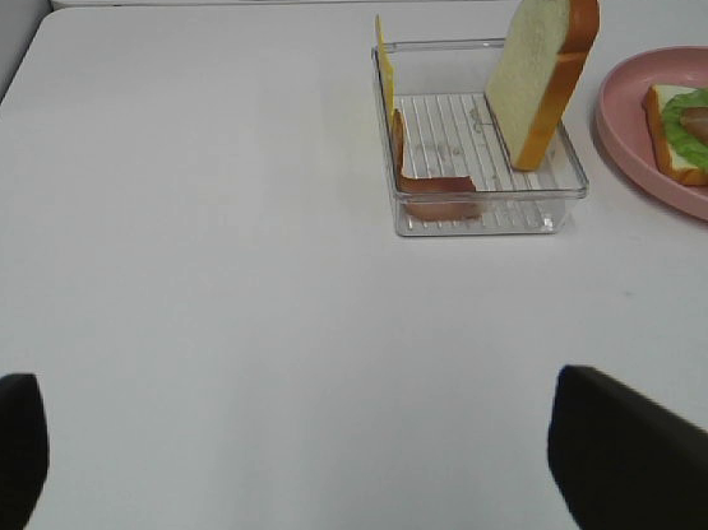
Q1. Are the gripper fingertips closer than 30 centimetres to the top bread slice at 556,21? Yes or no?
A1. No.

